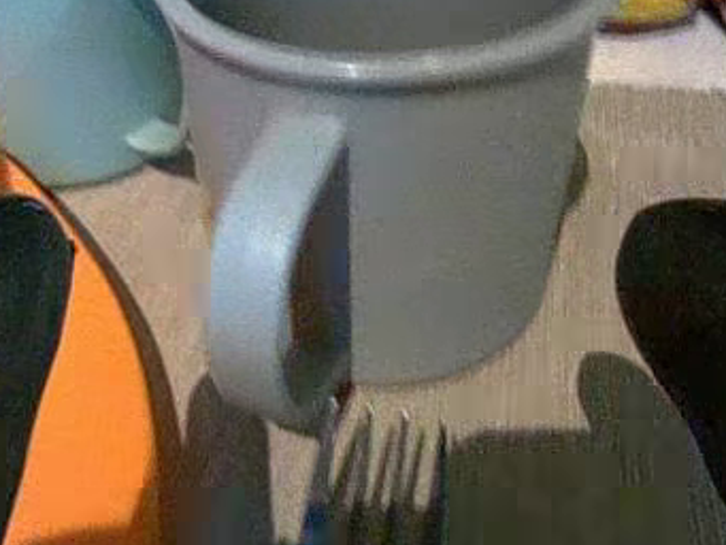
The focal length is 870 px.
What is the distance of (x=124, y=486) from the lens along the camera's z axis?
14.3cm

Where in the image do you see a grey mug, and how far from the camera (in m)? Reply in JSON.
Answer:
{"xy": [397, 128], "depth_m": 0.128}

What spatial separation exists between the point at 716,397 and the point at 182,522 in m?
0.094

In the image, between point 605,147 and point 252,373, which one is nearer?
point 252,373

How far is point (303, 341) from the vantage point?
147 mm

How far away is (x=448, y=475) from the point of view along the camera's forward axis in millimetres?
159

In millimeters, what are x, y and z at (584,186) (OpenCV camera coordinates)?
(56, -22, 223)

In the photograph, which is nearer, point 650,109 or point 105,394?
point 105,394

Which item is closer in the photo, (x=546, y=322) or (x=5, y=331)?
(x=5, y=331)

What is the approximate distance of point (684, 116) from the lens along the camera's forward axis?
0.809 ft

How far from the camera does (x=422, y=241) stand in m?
0.145

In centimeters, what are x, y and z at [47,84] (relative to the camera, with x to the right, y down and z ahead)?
(-7.5, -4.4, 19.4)

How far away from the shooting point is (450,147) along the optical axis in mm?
133

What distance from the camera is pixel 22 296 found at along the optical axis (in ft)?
0.262

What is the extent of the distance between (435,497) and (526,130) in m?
0.065

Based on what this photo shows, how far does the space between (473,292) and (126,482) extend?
2.70 inches

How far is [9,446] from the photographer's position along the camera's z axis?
0.266 ft

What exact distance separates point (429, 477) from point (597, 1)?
0.282 feet
